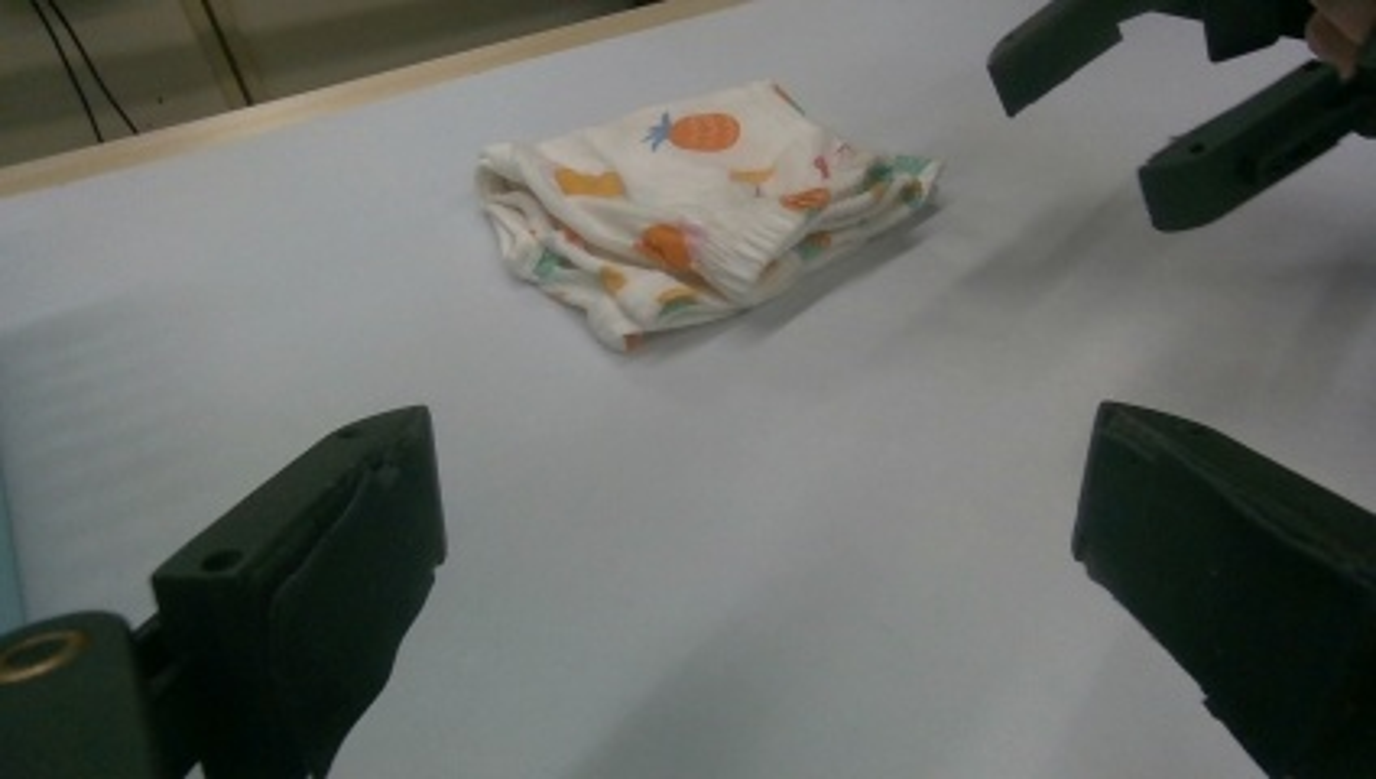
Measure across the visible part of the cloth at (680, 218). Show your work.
Physical size ≈ 17.7 cm
Edges: (505, 260), (929, 160)
Size in pixels = √((929 - 505)² + (260 - 160)²) = 436 px
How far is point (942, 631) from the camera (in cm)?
15.6
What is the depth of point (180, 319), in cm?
23.9
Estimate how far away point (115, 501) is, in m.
0.184
